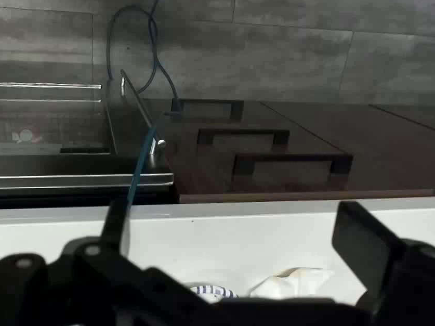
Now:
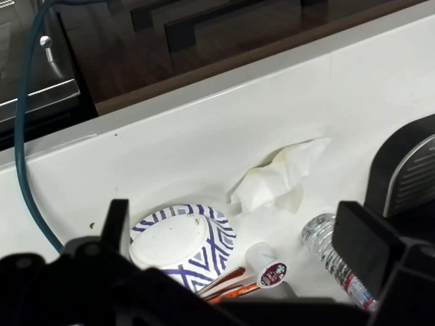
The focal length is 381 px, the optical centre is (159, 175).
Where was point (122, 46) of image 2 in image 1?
[194, 156]
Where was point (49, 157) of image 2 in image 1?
[142, 222]
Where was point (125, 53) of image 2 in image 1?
[197, 162]
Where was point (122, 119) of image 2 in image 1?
[198, 211]
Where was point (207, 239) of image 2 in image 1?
hidden
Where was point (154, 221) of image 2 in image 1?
hidden
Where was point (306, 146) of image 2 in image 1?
[316, 272]
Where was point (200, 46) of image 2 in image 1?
[255, 176]
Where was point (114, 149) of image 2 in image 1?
[186, 230]
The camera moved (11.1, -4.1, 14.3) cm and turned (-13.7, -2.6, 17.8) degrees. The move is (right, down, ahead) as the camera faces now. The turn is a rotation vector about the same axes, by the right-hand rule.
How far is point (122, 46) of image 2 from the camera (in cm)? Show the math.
In image 1: (194, 156)
Lens distortion: small
Corrected for the turn = (194, 156) rotated by (13.7, 2.6, -17.8) degrees = (191, 50)
Shift in x = 191 − 122 = 69 px
Pixels from centre = 191 − 159 = 32 px
Depth = (focal length × move right − pixels from centre × move ahead) / shift = (381 × 11.1 − 32 × 14.3) / 69 = (4229.1 − 457.6) / 69 = 3771.5 / 69 = 54.7 cm
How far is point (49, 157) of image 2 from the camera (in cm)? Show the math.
In image 1: (142, 222)
Lens distortion: small
Corrected for the turn = (142, 222) rotated by (13.7, 2.6, -17.8) degrees = (160, 132)
Shift in x = 160 − 49 = 111 px
Pixels from centre = 160 − 159 = 1 px
Depth = (focal length × move right − pixels from centre × move ahead) / shift = (381 × 11.1 − 1 × 14.3) / 111 = (4229.1 − 14.3) / 111 = 4214.8 / 111 = 38.0 cm
